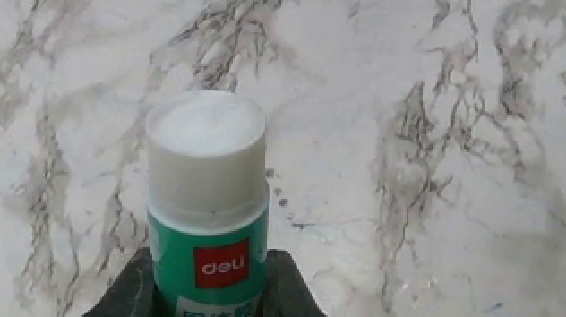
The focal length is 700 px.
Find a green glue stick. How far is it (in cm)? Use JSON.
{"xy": [205, 135], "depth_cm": 9.8}
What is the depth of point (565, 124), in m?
0.375
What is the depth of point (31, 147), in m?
0.419
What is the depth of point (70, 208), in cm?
39.5
